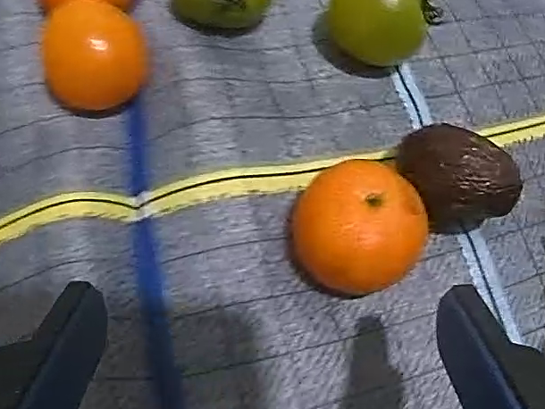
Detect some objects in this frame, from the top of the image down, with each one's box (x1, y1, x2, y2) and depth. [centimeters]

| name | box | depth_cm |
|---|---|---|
| dark brown avocado | [395, 123, 523, 231] | 15.0 |
| orange fruit | [290, 160, 429, 296] | 14.1 |

